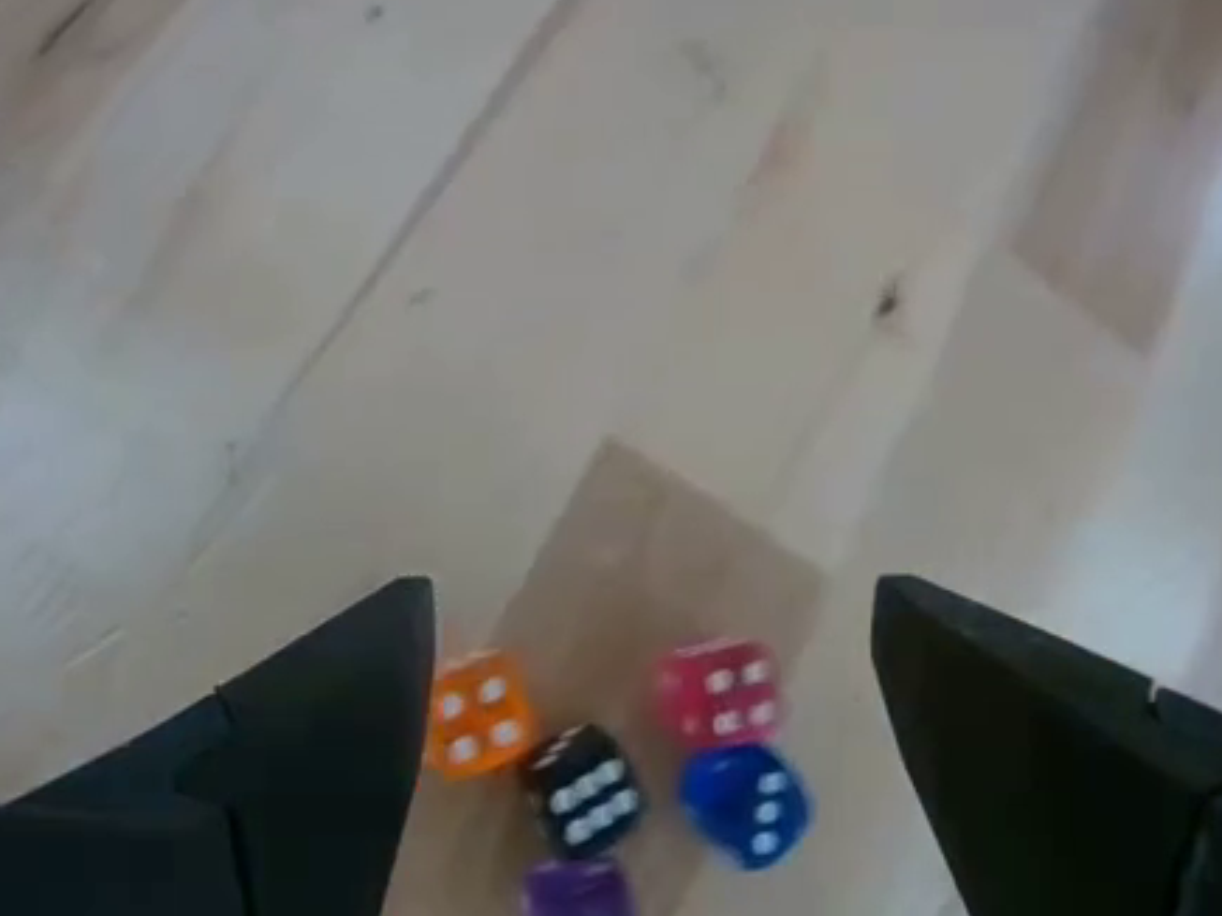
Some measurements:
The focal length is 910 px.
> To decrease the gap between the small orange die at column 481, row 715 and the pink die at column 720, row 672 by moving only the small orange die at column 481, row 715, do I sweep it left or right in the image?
right
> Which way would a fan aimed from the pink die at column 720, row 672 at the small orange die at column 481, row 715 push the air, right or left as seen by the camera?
left
